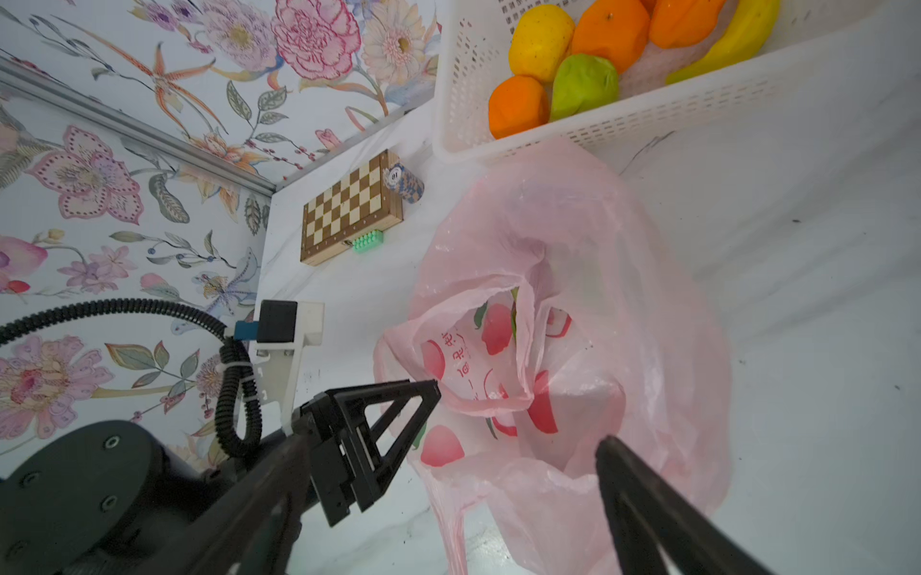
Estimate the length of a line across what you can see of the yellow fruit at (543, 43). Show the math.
Real size ≈ 6.3 cm
Edge pixels: (514, 33), (567, 51)
Size in the image = sqrt((567 - 514)^2 + (51 - 33)^2) = 56 px
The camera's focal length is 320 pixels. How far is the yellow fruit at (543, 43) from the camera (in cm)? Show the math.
Depth = focal length * real size / size in the image = 320 * 6.3 / 56 = 36.0 cm
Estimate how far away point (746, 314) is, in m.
0.265
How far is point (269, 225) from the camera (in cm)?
79.3
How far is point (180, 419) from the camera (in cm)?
65.7
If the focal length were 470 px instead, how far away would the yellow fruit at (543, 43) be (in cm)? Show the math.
Depth = focal length * real size / size in the image = 470 * 6.3 / 56 = 52.9 cm
